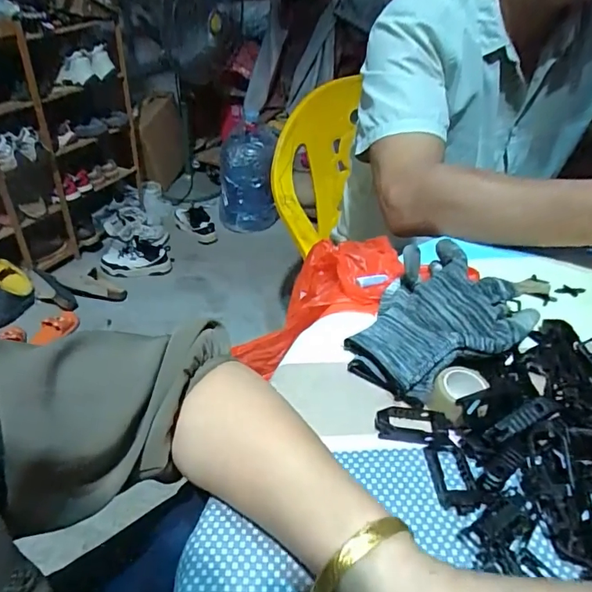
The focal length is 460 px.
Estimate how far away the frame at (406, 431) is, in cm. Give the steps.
Edge pixels: (374, 421), (451, 428)
Real span: about 5.4 cm
Span in the image = sqrt((451 - 374)^2 + (428 - 421)^2) = 77 px
Depth = focal length * real span / span in the image = 460 * 5.4 / 77 = 32.3 cm
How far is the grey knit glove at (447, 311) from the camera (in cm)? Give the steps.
Edge pixels: (458, 246), (369, 381)
Real span: about 13.2 cm
Span in the image = sqrt((458 - 369)^2 + (381 - 246)^2) = 162 px
Depth = focal length * real span / span in the image = 460 * 13.2 / 162 = 37.5 cm
